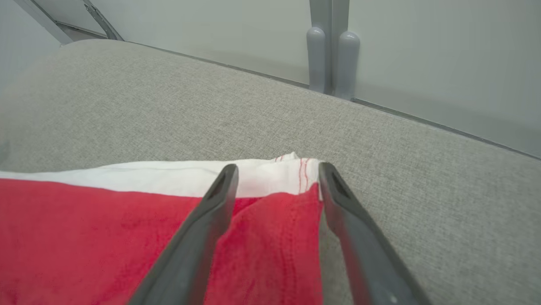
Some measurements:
From the viewpoint of this photo, the point at (x=399, y=235) is 113 mm away.
From the viewpoint of this photo, the point at (x=468, y=223) is 110 mm away.
From the viewpoint of this photo, the point at (x=59, y=151) is 204 mm away.
From the viewpoint of this photo, the point at (x=287, y=56) is 522 mm away.
From the viewpoint of this photo, the point at (x=195, y=126) is 185 mm away.
